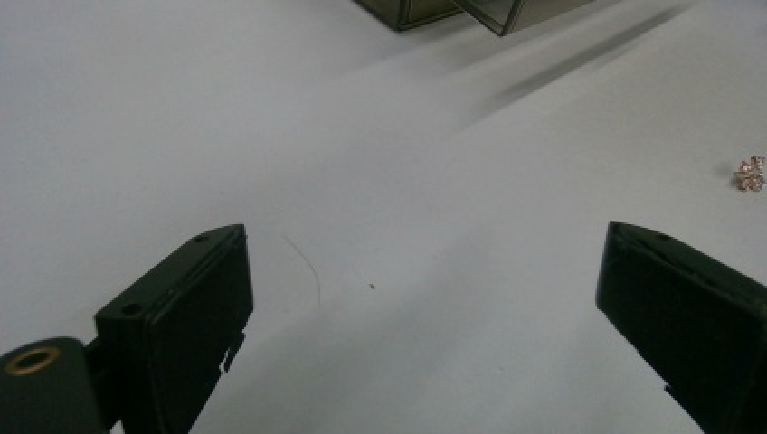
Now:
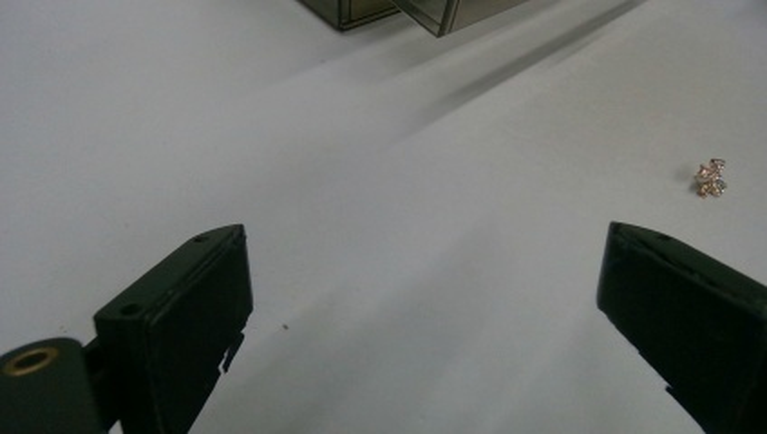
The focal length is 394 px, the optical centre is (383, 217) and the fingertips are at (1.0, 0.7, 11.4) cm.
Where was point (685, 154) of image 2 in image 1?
[724, 152]
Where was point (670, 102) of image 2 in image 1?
[707, 105]
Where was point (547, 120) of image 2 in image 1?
[592, 118]
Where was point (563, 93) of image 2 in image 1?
[606, 94]
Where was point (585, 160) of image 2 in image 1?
[629, 155]
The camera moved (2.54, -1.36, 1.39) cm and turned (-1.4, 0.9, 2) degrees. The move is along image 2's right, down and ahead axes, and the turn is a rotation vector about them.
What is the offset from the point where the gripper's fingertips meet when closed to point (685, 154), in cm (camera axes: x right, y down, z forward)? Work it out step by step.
Same point in image 1: (724, 152)
Lens distortion: small
Without the rotation = (724, 152) rotated by (1.4, -0.9, -2) degrees = (712, 131)
Disparity in x = 712 - 685 = 27 px
Pixels from centre = 712 - 383 = 329 px
Depth = (focal length · move right - pixels from centre · move ahead) / disparity = (394 · 2.54 - 329 · 1.39) / 27 = (1000.76 - 457.31) / 27 = 543.45 / 27 = 20.1 cm
Right of the camera ≈ 15.6 cm
Down from the camera ≈ -3.2 cm
Offset = (right, down, depth) - fingertips = (15.6, -3.2, 20.1) - (1.0, 0.7, 11.4) = (14.6, -3.9, 8.7) cm
Would the fingertips close on that exact spot? no
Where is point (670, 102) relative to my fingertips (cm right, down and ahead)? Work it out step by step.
Same point in image 1: (707, 105)
Lens distortion: small
Without the rotation = (707, 105) rotated by (1.4, -0.9, -2) degrees = (695, 85)
Disparity in x = 695 - 670 = 25 px
Pixels from centre = 695 - 383 = 312 px
Depth = (focal length · move right - pixels from centre · move ahead) / disparity = (394 · 2.54 - 312 · 1.39) / 25 = (1000.76 - 433.68) / 25 = 567.08 / 25 = 22.7 cm
Right of the camera ≈ 16.7 cm
Down from the camera ≈ -6.7 cm
Offset = (right, down, depth) - fingertips = (16.7, -6.7, 22.7) - (1.0, 0.7, 11.4) = (15.7, -7.4, 11.3) cm
Would the fingertips close on that exact spot? no
